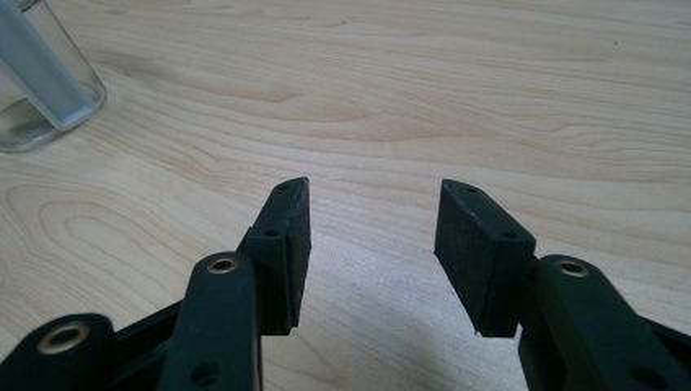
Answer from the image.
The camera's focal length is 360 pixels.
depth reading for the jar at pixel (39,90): 20.4 cm
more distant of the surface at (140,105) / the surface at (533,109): the surface at (140,105)
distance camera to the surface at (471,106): 20.8 cm
